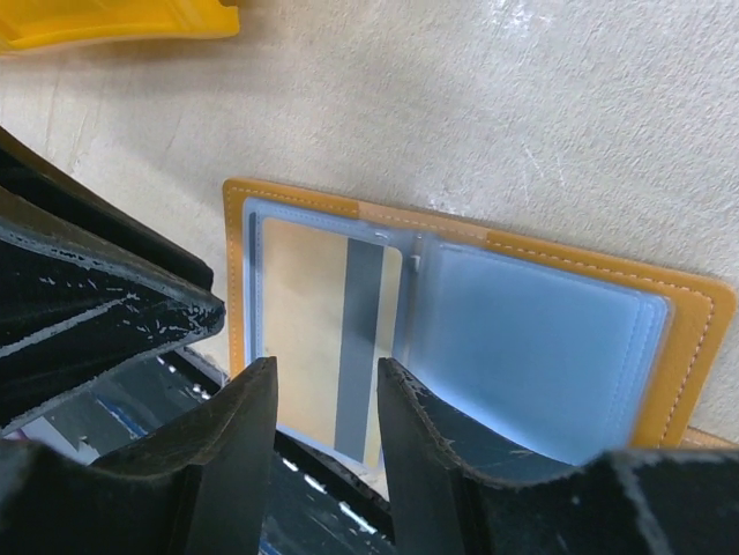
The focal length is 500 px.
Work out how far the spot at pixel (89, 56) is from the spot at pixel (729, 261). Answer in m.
Measured in 3D, the distance from the spot at pixel (89, 56) to the spot at pixel (729, 261) is 0.245 m.
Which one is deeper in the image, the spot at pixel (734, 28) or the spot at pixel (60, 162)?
Of the spot at pixel (60, 162) and the spot at pixel (734, 28), the one sitting further away is the spot at pixel (60, 162).
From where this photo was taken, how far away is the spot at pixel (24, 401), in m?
The spot at pixel (24, 401) sits 0.122 m from the camera.
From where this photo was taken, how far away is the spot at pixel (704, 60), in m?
From where the picture was taken, the spot at pixel (704, 60) is about 0.113 m away.
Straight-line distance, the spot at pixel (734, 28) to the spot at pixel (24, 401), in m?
The Euclidean distance from the spot at pixel (734, 28) to the spot at pixel (24, 401) measures 0.185 m.
